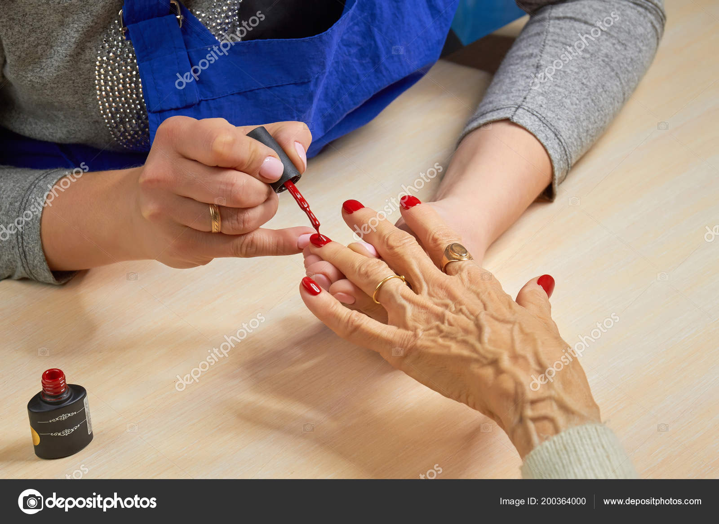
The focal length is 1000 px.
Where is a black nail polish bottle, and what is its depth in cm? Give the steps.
Location: (59, 417)
Edge pixels: (57, 368), (60, 456)
Span in the image = sqrt((60 - 57)**2 + (456 - 368)**2) = 88 px
Actual span ~ 4.7 cm
Distance from the camera = focal length * actual span / span in the image = 1000 * 4.7 / 88 = 53.4 cm
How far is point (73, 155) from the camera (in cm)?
69.4
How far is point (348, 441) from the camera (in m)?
0.55
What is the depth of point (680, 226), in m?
0.68
